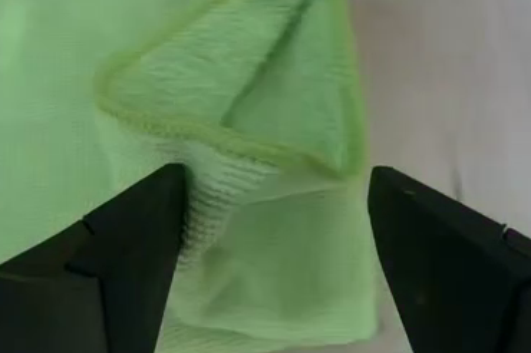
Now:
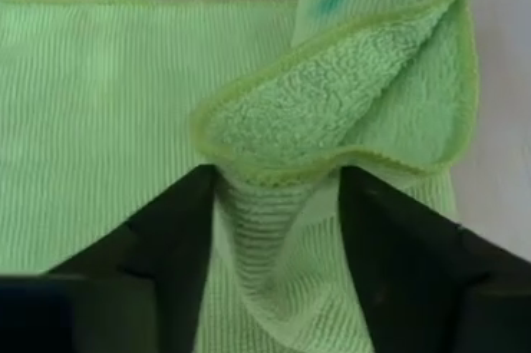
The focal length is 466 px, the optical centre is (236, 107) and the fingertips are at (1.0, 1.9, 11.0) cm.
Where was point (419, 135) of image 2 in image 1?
[308, 102]
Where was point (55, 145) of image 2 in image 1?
out of view
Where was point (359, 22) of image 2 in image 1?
out of view
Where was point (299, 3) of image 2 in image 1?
out of view
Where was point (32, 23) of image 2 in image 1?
out of view
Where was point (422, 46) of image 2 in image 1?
[301, 9]
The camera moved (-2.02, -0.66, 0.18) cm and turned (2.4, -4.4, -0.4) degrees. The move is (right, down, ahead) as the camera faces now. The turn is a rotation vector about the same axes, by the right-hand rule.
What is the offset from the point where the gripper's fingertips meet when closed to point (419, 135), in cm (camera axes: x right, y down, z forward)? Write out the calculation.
Same point in image 1: (308, 102)
Lens distortion: small
Without the rotation = (308, 102) rotated by (-2.4, 4.4, 0.4) degrees = (345, 122)
Disparity in x = 345 - 419 = -74 px
Pixels from centre = 345 - 236 = 109 px
Depth = (focal length × move right - pixels from centre × move ahead) / disparity = (466 × (-2.02) - 109 × 0.18) / (-74) = (-941.32 - 19.62) / (-74) = -960.94 / (-74) = 13.0 cm
Right of the camera = (x - centre x) × depth / focal length = (419 - 236) × 13.0 / 466 = 5.1 cm
Down from the camera = (y - centre y) × depth / focal length = (135 - 107) × 13.0 / 466 = 0.8 cm
Offset = (right, down, depth) - fingertips = (5.1, 0.8, 13.0) - (1.0, 1.9, 11.0) = (4.1, -1.1, 2.0) cm
Between the fingers? no
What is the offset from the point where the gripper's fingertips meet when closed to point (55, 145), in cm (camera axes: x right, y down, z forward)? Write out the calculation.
Same point in image 1: out of view, so can't triangulate
Depth by eye ≈ 17.6 cm
Right of the camera = (x - centre x) × depth / focal length = (55 - 236) × 17.6 / 466 = -6.8 cm
Down from the camera = (y - centre y) × depth / focal length = (145 - 107) × 17.6 / 466 = 1.4 cm
Offset = (right, down, depth) - fingertips = (-6.8, 1.4, 17.6) - (1.0, 1.9, 11.0) = (-7.8, -0.5, 6.6) cm
Between the fingers? no
